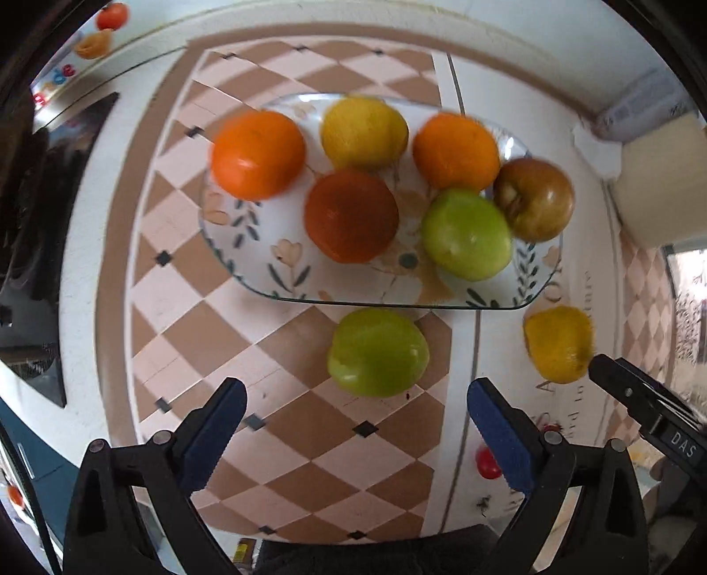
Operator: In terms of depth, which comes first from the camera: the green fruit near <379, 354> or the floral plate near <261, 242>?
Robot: green fruit
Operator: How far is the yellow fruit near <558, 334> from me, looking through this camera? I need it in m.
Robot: 0.158
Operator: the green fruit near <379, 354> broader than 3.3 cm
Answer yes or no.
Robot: Yes
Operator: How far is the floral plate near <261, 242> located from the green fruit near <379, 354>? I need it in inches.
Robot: 4.2
